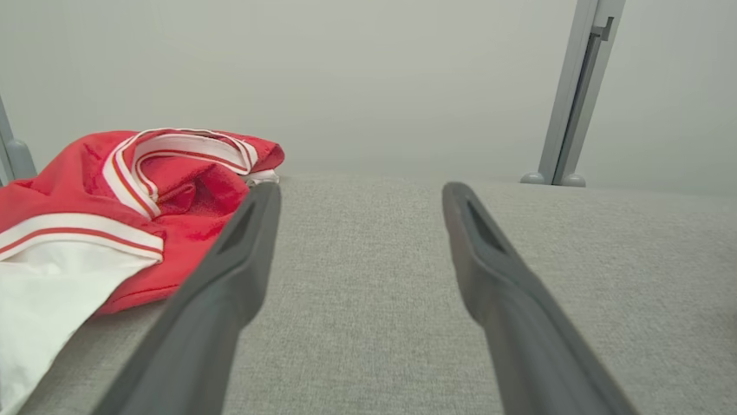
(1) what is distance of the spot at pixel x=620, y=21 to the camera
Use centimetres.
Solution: 58.8 centimetres.
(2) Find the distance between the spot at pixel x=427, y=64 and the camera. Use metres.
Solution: 0.644 metres.
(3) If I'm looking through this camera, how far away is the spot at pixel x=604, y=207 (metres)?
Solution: 0.396 metres.
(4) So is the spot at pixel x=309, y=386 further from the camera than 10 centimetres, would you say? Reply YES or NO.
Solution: YES.
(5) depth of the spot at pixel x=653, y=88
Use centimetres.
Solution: 63.4 centimetres.
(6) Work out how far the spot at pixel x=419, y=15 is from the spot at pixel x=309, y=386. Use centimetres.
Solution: 54.6 centimetres.
